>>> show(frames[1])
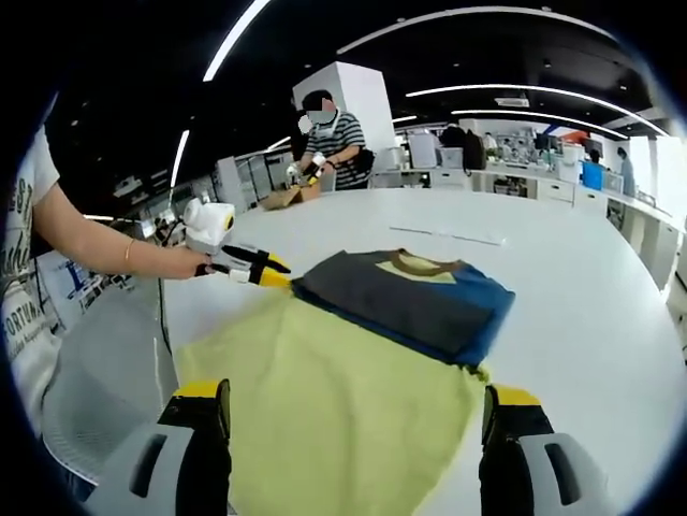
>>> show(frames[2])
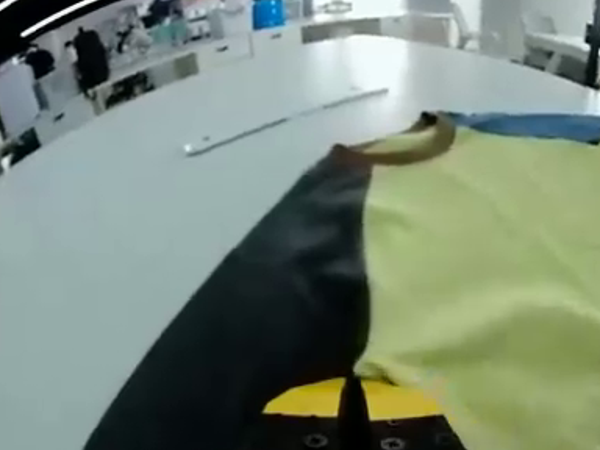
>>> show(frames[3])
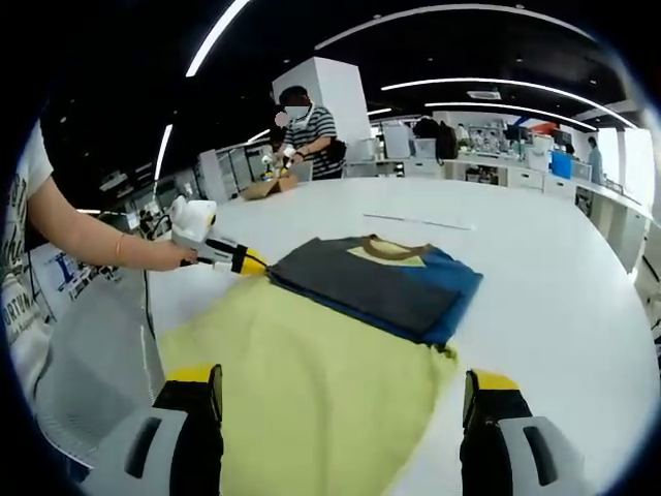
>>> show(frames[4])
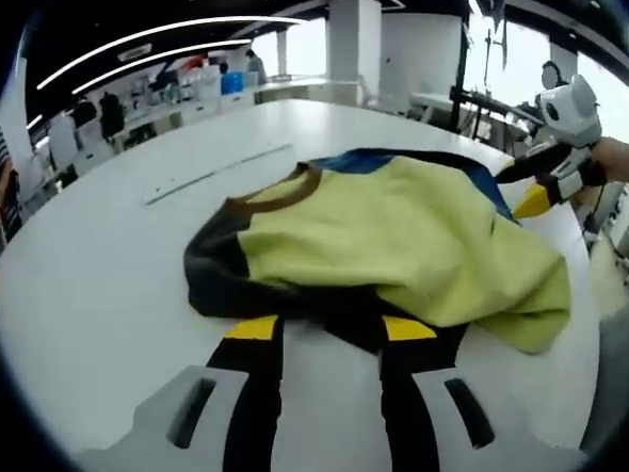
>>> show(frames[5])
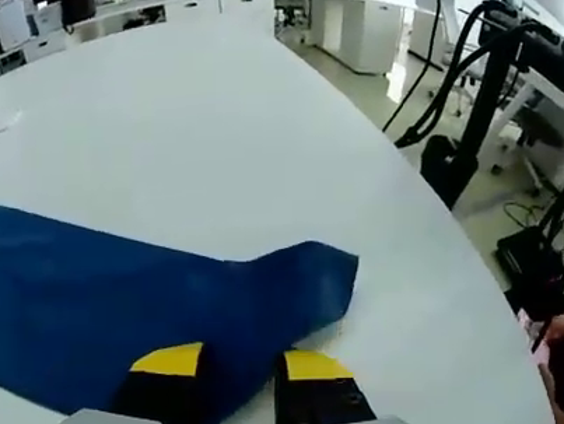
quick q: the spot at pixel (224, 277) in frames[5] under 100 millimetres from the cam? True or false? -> false
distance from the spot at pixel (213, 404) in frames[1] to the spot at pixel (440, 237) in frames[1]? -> That's roughly 509 millimetres.
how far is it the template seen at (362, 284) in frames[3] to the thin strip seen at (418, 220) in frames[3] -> Roughly 279 millimetres in a straight line.
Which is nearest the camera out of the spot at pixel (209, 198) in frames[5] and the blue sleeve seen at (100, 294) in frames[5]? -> The blue sleeve seen at (100, 294) in frames[5] sits closer.
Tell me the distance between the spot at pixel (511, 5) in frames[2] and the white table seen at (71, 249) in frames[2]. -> My estimate is 4804 millimetres.
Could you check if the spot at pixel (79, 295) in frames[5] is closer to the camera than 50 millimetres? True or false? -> false
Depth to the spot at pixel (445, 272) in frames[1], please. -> Depth: 343 millimetres.
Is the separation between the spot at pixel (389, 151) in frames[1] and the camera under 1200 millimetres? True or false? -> false
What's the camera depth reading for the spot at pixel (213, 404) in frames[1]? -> 70 millimetres from the camera.
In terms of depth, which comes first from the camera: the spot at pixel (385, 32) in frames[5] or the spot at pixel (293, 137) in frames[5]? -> The spot at pixel (293, 137) in frames[5] sits closer.
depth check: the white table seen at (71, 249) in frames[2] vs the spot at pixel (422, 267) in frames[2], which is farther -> The white table seen at (71, 249) in frames[2].
